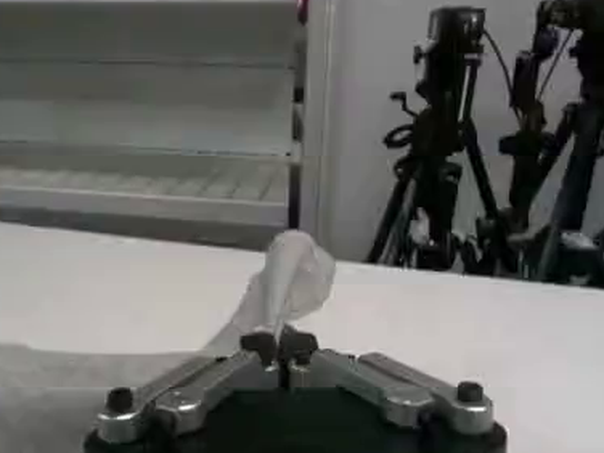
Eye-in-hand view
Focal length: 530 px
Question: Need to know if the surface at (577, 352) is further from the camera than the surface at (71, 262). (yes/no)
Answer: no

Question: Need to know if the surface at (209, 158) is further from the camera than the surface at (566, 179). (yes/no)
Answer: yes

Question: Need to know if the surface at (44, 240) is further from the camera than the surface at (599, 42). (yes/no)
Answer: no

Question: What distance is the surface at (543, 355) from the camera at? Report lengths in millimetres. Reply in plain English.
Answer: The camera sees the surface at (543, 355) at a depth of 386 millimeters.

